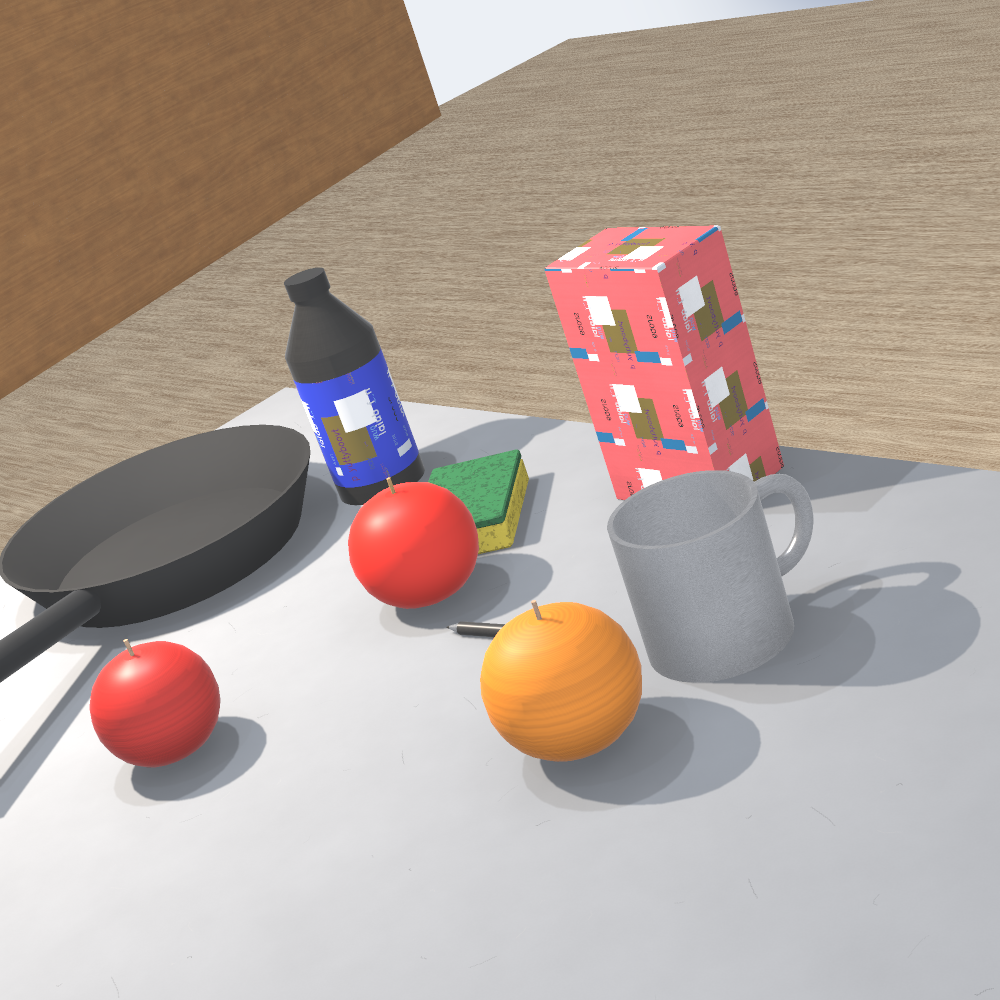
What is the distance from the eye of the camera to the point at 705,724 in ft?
2.721

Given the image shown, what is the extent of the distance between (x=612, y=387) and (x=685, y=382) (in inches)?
2.44

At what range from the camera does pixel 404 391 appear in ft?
12.671

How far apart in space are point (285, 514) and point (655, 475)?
27.7 centimetres

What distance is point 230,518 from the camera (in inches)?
49.37

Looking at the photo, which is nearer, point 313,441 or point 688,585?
point 688,585

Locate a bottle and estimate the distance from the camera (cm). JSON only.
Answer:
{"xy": [347, 392], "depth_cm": 117.0}

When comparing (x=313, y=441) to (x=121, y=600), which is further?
(x=313, y=441)

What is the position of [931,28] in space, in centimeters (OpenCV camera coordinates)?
(138.6, -151.5, 535.6)

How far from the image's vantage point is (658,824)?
0.770 metres

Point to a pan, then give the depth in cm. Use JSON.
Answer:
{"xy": [154, 530], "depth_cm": 128.0}

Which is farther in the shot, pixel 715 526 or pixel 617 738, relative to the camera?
pixel 715 526

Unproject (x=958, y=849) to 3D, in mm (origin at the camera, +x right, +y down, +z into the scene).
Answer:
(190, 145, 693)

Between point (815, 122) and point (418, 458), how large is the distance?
12.652 ft

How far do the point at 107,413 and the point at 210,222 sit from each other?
132.1cm

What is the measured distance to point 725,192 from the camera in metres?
4.467

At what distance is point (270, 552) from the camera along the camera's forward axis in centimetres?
117.0

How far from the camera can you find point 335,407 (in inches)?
46.23

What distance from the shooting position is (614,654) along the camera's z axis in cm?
80.7
